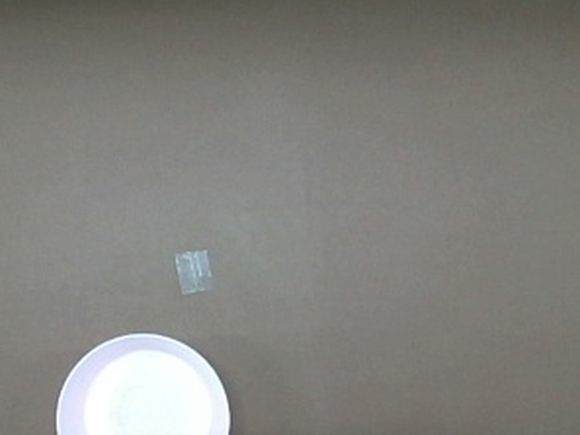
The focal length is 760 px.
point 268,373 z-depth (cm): 55.9
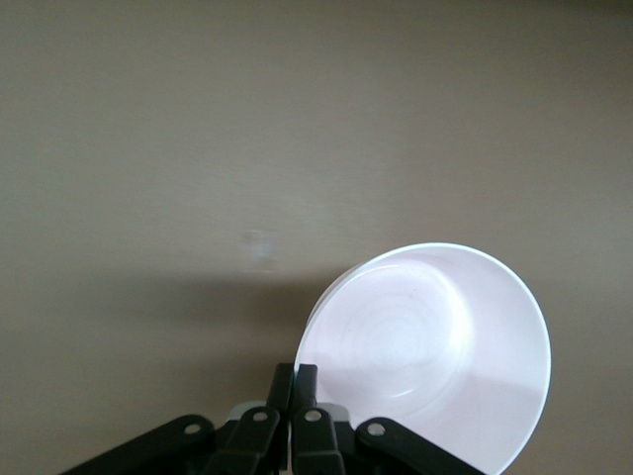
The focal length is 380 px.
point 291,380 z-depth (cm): 14.5
